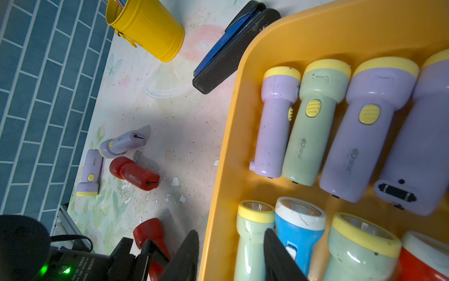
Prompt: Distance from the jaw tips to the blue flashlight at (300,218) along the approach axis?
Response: 1.6 in

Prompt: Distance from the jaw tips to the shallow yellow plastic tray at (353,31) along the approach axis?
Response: 4.7 in

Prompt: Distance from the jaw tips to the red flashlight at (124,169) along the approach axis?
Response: 8.5 in

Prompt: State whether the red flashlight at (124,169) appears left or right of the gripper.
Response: Left

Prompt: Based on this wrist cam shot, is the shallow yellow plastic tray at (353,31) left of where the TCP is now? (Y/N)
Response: N

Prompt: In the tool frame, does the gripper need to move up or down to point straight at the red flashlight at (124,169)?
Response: Down

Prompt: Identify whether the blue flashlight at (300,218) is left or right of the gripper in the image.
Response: Right

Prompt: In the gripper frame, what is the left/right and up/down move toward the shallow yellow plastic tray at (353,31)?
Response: 4.7 in right and 4.4 in up

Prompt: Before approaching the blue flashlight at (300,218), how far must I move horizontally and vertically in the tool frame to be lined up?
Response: 2.7 in right and 1.4 in down

